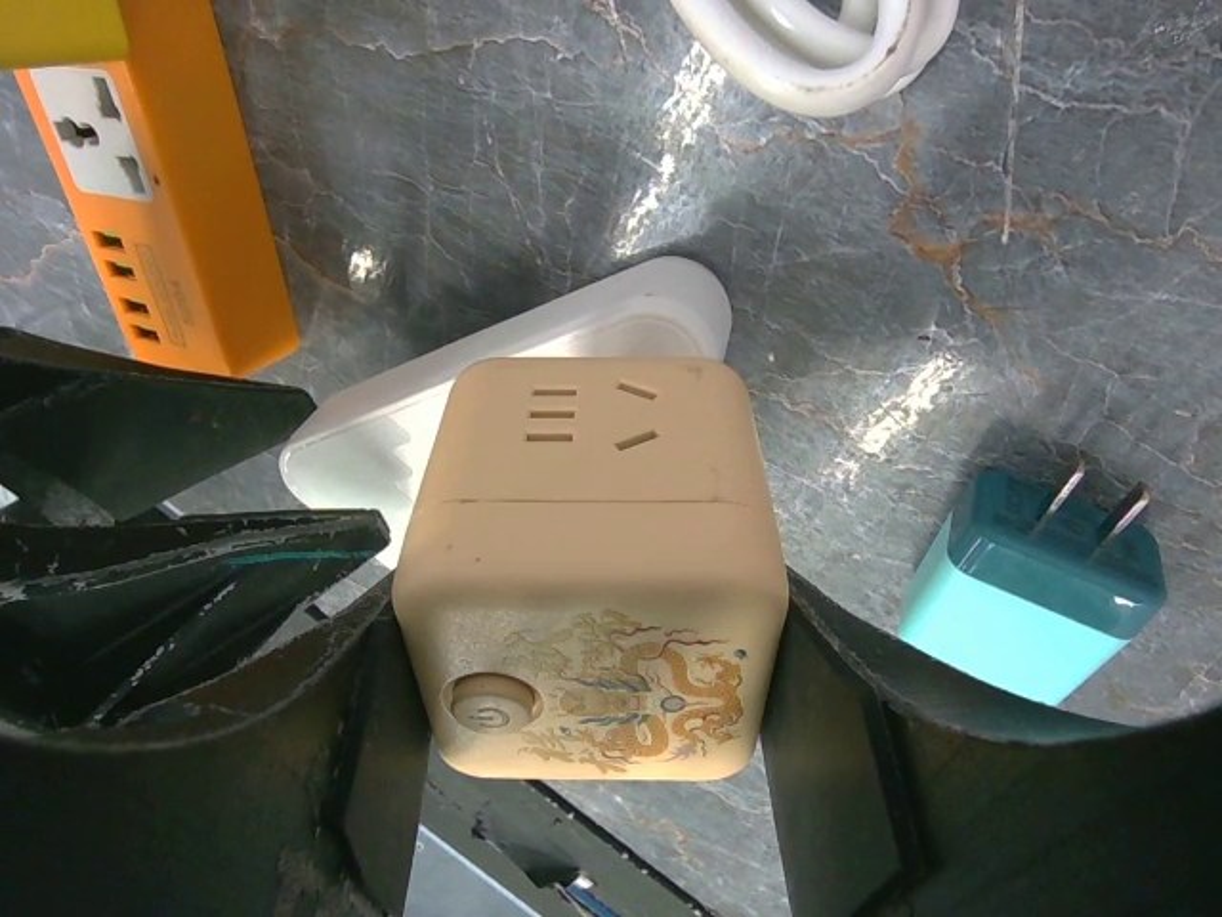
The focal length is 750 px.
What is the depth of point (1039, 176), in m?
0.143
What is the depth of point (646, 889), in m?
0.367
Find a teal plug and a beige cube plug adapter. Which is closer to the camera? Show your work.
Teal plug: at (1033, 587), depth: about 16.0 cm
Beige cube plug adapter: at (592, 593), depth: about 10.1 cm
Depths: 10.1 < 16.0
Answer: beige cube plug adapter
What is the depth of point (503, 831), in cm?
39.5
